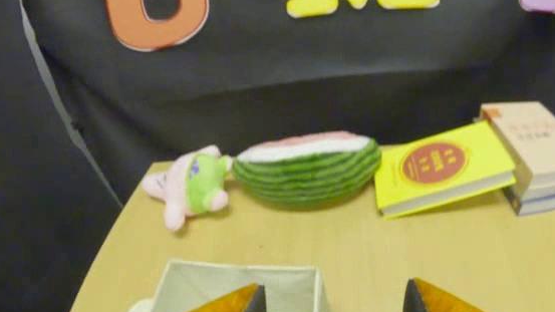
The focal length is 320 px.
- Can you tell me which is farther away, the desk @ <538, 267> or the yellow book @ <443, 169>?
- the yellow book
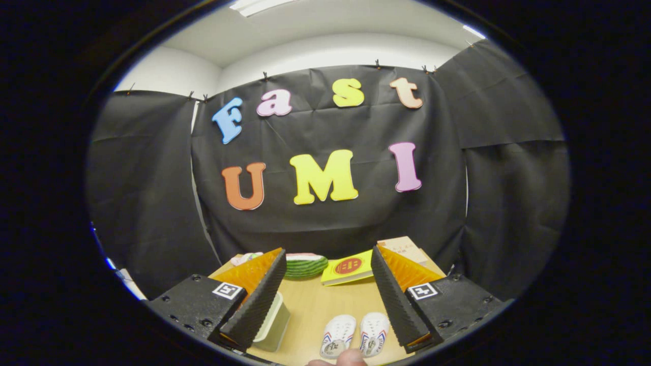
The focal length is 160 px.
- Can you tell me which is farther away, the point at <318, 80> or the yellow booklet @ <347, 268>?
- the point at <318, 80>
